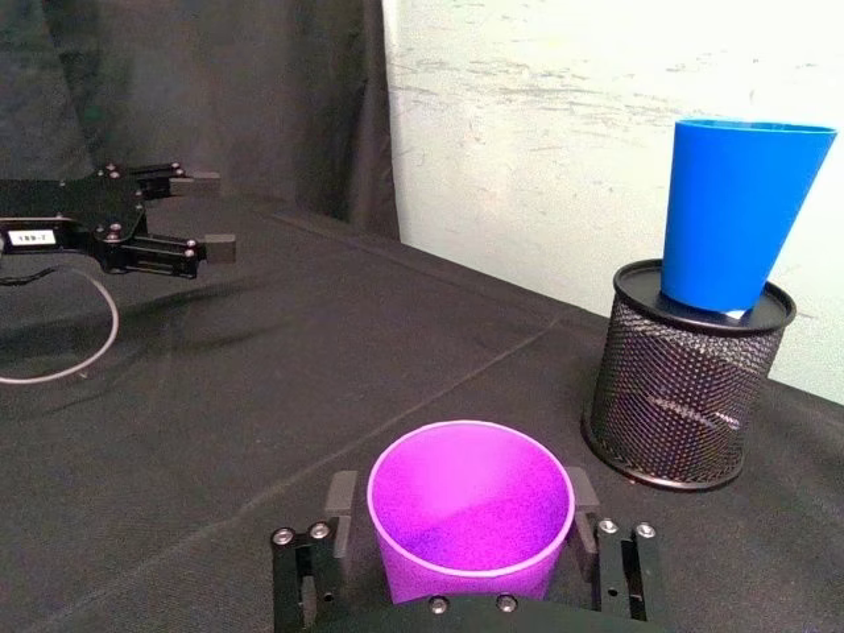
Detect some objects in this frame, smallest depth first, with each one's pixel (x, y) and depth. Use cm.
- blue cup: [737, 189], 21.5 cm
- black mesh pencil holder: [673, 404], 25.2 cm

